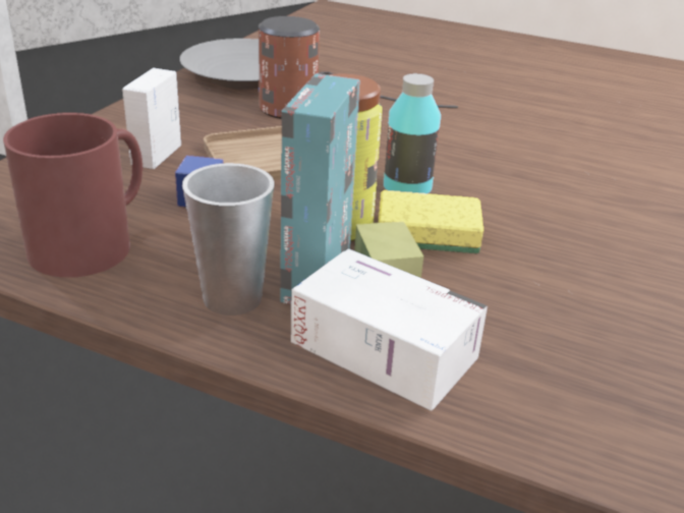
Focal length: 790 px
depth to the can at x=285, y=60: 37.0 in
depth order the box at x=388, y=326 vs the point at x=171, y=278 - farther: the point at x=171, y=278
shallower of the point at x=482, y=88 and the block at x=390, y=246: the block at x=390, y=246
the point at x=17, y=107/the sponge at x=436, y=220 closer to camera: the sponge at x=436, y=220
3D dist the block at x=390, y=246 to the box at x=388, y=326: 5.7 in
